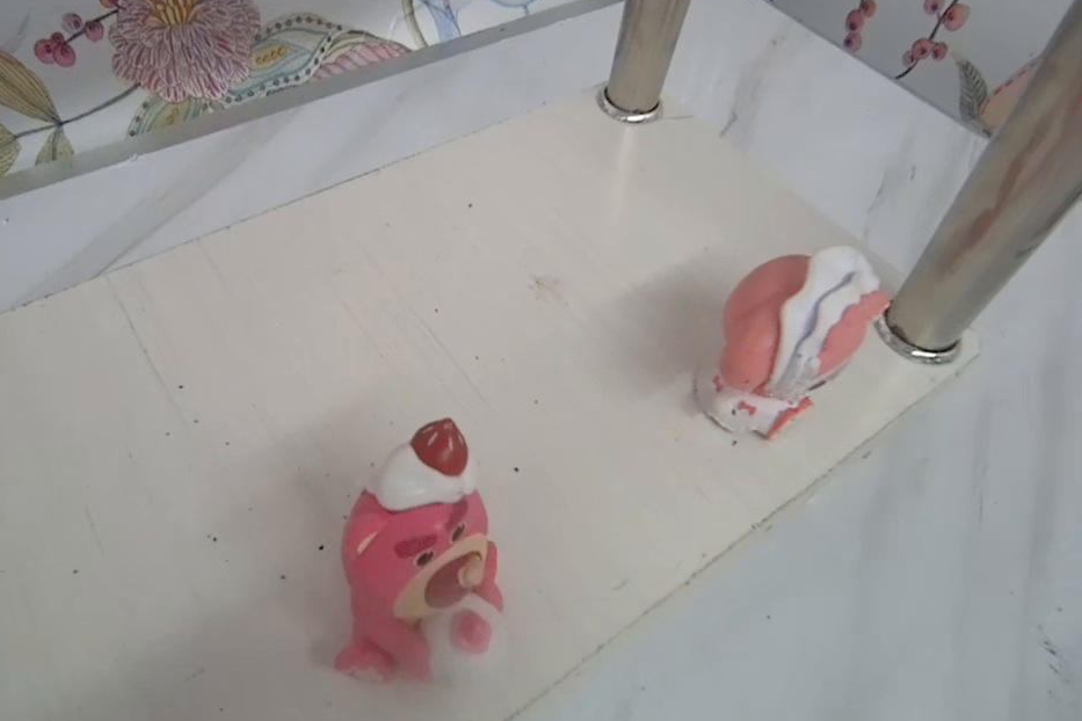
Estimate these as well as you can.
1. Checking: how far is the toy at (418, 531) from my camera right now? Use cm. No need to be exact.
Around 18 cm
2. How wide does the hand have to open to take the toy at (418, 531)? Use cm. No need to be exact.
Around 4 cm
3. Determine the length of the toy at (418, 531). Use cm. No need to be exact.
Around 6 cm
